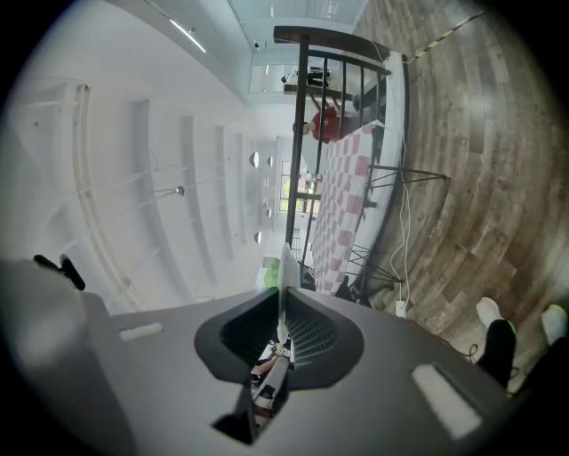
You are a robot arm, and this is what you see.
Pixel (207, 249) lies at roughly 420 cm from the camera.
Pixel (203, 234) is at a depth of 395 cm.
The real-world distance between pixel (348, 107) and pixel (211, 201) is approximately 458 cm.
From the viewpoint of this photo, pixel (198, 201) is 361 cm away.
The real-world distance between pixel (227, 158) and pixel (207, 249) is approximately 344 cm.
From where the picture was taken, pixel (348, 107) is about 200 cm away.
